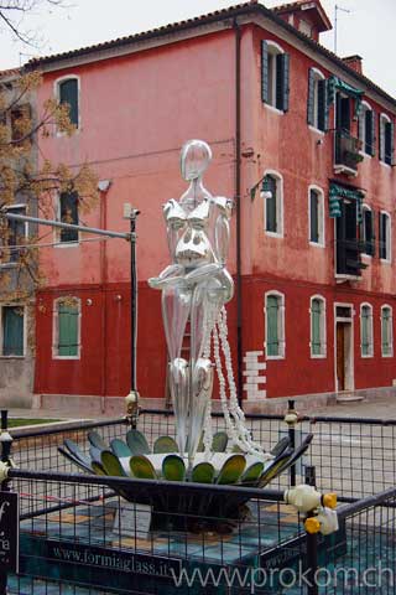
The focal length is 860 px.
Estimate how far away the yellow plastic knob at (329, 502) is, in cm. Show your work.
Opposite edges: (331, 492), (331, 509)
Actual size ≈ 7.5 cm
Apparent size = 509 − 492 = 17 px
Depth = focal length × actual size ÷ apparent size = 860 × 7.5 ÷ 17 = 379.4 cm
